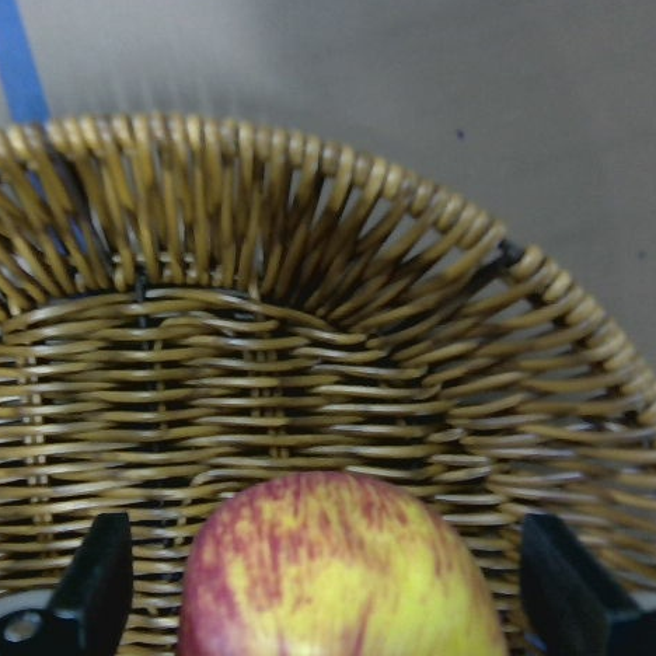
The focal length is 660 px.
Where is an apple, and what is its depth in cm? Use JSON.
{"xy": [318, 564], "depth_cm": 10.6}
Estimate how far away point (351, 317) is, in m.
0.17
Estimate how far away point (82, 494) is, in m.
0.18
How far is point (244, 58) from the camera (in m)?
0.16
